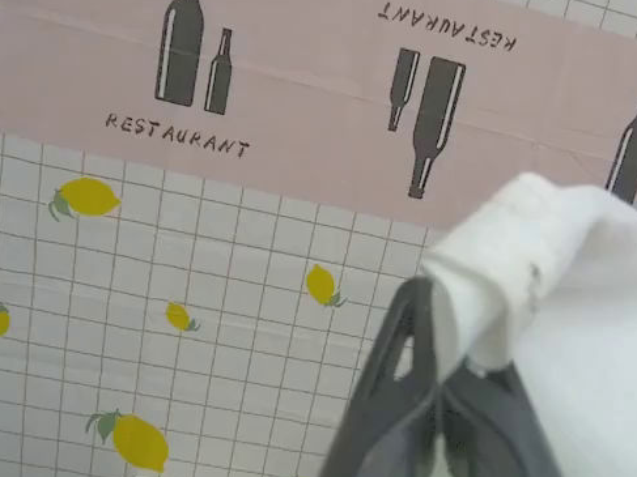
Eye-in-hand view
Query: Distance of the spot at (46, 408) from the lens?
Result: 945 mm
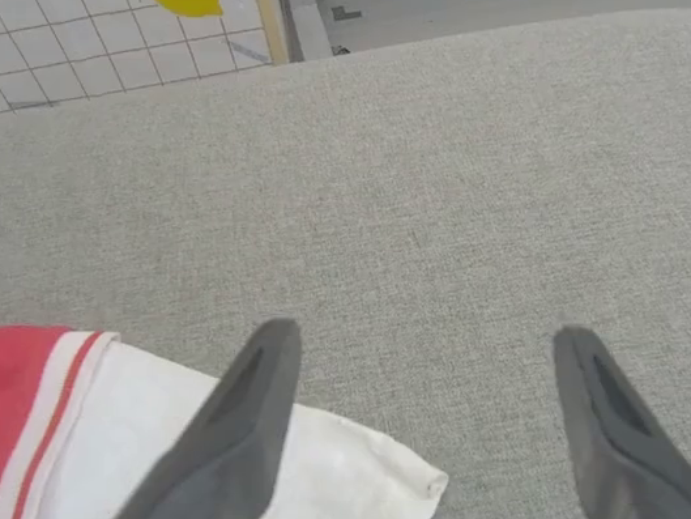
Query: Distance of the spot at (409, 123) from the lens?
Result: 297 mm
